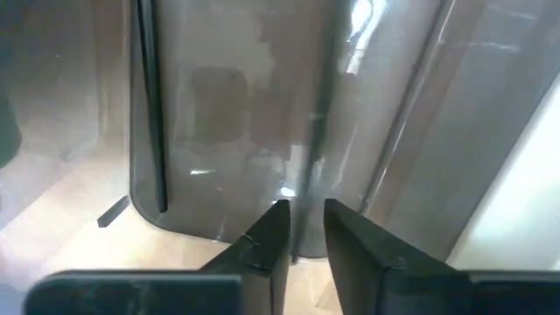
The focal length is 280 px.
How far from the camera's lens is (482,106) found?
0.121m

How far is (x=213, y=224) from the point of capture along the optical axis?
154 mm

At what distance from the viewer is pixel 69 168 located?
0.142 meters

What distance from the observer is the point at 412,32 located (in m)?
0.109

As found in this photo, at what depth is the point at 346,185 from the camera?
142mm

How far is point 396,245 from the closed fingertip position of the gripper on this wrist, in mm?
45

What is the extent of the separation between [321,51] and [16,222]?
18.6cm

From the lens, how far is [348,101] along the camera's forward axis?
4.92 inches

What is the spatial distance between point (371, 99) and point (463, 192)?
0.069m

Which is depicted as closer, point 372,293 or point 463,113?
point 372,293

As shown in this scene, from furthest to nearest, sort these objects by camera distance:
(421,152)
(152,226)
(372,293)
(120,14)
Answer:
(152,226) → (421,152) → (120,14) → (372,293)

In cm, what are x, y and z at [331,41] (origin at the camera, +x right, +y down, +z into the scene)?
(2.0, -4.8, 11.5)

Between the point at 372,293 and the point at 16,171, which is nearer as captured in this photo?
the point at 372,293

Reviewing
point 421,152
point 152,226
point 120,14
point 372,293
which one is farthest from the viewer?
point 152,226

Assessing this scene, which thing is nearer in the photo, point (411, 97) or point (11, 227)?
point (411, 97)

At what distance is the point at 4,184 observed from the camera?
0.476ft

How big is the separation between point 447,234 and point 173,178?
147mm

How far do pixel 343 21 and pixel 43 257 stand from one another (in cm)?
20.6

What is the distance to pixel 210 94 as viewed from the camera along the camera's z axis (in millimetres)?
126

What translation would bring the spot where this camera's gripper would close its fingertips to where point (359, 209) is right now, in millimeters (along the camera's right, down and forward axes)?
(30, 7, 37)

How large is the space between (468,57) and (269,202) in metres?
0.109

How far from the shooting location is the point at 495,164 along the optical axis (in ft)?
0.440

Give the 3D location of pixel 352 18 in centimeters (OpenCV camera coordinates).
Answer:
(2.7, -5.5, 11.0)

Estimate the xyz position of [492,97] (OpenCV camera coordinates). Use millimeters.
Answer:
(89, -27, 119)

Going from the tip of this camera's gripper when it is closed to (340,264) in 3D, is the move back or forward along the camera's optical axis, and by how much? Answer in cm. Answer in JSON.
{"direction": "back", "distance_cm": 2.4}

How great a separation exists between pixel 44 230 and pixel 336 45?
0.600 feet

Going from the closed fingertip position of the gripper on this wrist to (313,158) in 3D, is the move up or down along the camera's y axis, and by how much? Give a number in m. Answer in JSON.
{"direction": "up", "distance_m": 0.020}
